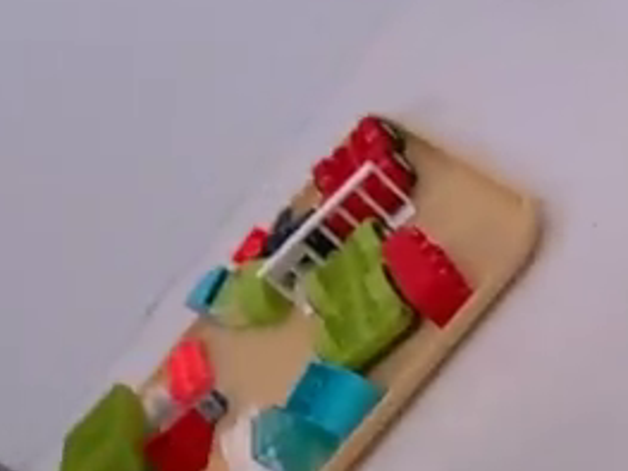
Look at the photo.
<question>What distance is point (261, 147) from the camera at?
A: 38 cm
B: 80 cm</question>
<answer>B: 80 cm</answer>
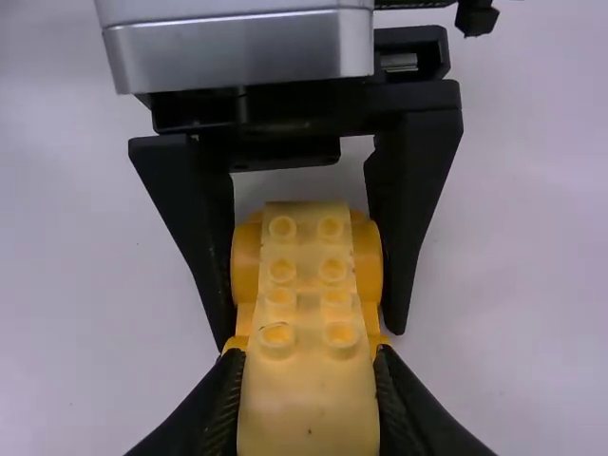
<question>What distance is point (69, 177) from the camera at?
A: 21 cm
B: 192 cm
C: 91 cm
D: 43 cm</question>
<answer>A: 21 cm</answer>
